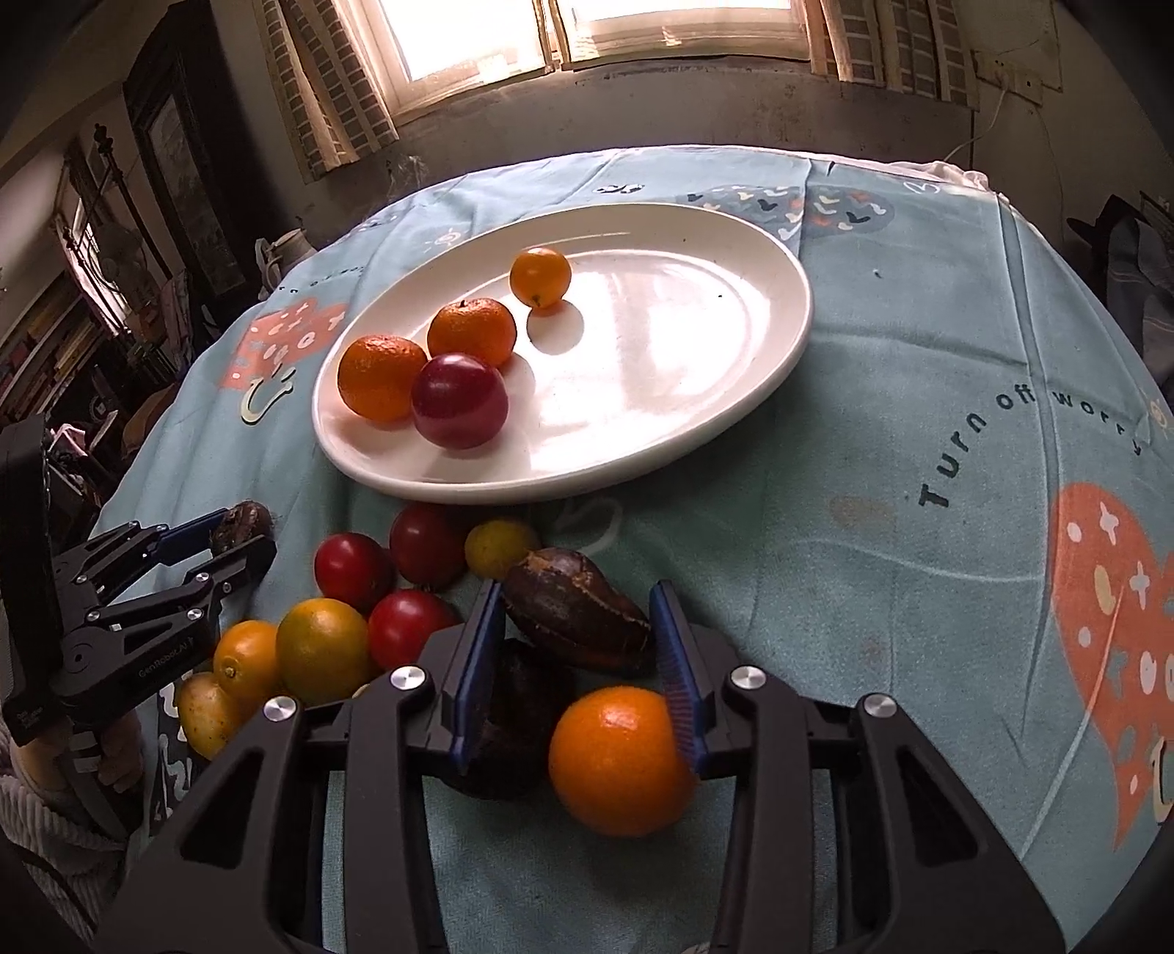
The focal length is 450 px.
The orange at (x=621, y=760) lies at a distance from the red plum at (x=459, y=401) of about 13.4 cm.
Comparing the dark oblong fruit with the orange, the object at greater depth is the dark oblong fruit.
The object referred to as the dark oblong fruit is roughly 4.3 cm long.
